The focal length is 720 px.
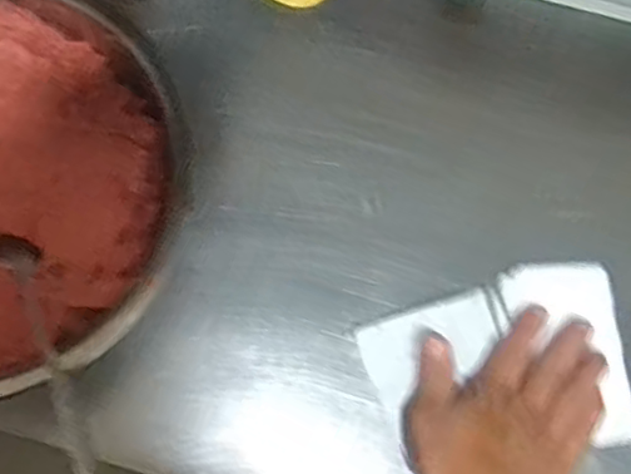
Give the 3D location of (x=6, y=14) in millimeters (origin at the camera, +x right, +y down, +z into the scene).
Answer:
(-210, -152, 465)

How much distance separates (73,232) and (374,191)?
268 millimetres

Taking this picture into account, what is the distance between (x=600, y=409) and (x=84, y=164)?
0.39 m

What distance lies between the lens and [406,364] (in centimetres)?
54.6

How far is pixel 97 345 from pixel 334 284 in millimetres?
217

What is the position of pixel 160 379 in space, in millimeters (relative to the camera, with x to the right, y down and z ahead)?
(-115, 105, 522)

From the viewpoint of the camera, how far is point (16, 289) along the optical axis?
1.341ft

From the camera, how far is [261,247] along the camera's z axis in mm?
568

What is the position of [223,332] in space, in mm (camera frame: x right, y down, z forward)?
(-71, 73, 544)

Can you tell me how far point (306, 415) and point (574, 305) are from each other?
220 millimetres

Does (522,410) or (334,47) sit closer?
(522,410)

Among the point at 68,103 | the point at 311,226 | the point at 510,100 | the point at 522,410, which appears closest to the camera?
the point at 68,103

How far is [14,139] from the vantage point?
1.362 feet

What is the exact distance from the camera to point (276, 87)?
60.8cm

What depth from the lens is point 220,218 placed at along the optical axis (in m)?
0.56

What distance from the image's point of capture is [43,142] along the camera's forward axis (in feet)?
1.38

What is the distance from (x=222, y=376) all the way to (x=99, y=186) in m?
0.18

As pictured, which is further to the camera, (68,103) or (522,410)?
(522,410)

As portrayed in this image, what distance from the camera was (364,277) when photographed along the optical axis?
0.57 meters

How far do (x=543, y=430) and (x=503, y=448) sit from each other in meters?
0.04

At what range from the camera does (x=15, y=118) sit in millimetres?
417

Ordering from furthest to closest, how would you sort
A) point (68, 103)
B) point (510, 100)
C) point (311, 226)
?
point (510, 100) → point (311, 226) → point (68, 103)
